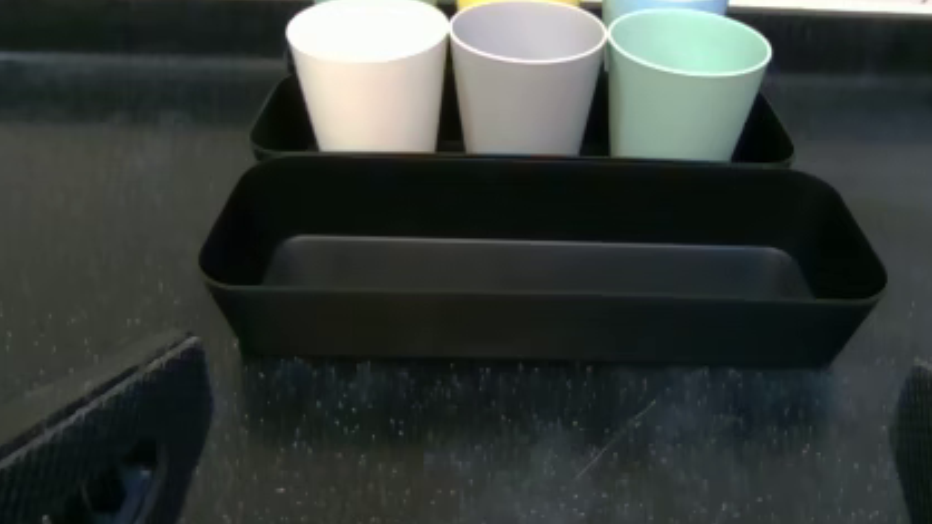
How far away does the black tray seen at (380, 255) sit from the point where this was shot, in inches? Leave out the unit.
13.0
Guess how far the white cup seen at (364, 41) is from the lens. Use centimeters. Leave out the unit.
35.4
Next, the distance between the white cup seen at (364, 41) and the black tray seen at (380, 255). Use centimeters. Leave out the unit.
10.5
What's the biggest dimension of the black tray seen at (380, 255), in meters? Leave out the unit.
0.259
